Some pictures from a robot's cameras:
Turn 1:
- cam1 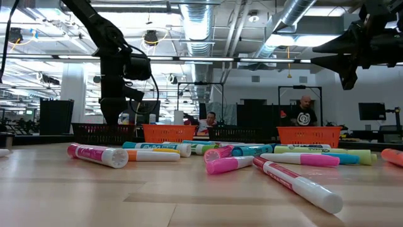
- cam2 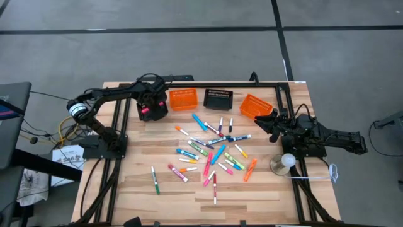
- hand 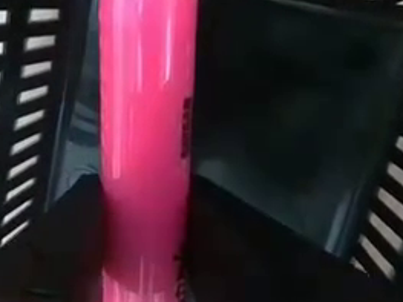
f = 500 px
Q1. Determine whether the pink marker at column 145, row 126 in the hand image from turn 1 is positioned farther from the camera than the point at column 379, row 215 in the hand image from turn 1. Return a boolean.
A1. false

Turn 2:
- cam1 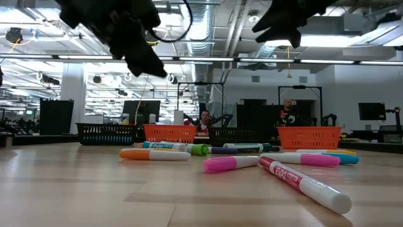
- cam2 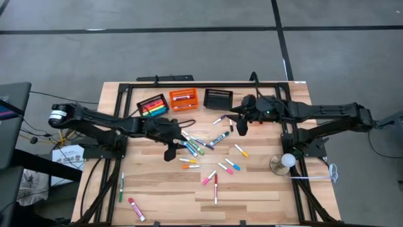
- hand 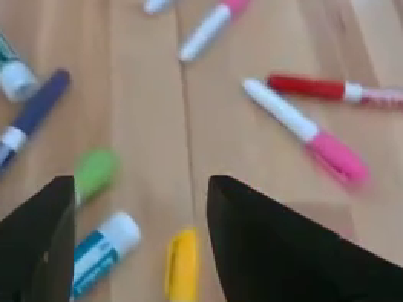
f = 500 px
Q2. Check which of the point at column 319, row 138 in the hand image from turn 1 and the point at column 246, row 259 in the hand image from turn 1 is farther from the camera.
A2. point at column 319, row 138 in the hand image from turn 1

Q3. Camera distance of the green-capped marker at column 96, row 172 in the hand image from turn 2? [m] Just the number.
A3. 0.244

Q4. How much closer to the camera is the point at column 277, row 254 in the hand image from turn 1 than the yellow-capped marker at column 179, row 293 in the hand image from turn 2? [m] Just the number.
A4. 0.160

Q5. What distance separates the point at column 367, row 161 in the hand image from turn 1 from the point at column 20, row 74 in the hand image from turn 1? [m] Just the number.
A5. 0.093

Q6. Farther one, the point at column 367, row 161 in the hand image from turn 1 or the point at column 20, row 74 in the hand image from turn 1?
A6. point at column 367, row 161 in the hand image from turn 1

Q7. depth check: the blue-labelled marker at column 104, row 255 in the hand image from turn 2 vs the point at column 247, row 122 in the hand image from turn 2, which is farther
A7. point at column 247, row 122 in the hand image from turn 2

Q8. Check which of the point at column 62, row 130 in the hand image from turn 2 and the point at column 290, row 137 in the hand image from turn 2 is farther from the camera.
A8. point at column 290, row 137 in the hand image from turn 2

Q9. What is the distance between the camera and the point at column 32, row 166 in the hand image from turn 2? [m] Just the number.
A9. 0.248

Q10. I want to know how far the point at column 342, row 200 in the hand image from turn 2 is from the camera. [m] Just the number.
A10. 0.298

